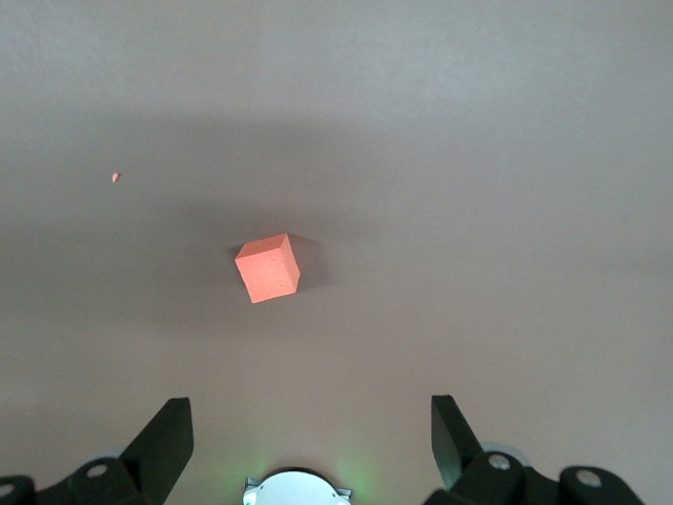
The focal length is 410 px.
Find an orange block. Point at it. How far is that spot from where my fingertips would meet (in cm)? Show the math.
Where the fingertips would meet: pixel (312, 402), depth: about 16.4 cm
Orange block: pixel (265, 262), depth: about 48.9 cm
Forward = object depth - fingertip depth = 48.9 - 16.4 = 32.5 cm
Right of the fingertips: about -7.7 cm
Down from the fingertips: about -5.0 cm
Distance = sqrt(forward^2 + right^2 + down^2) = sqrt(32.5^2 + (-7.7)^2 + (-5.0)^2) = 33.8 cm
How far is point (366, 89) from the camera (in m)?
0.47
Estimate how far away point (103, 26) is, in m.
0.46
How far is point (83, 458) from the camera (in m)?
0.70
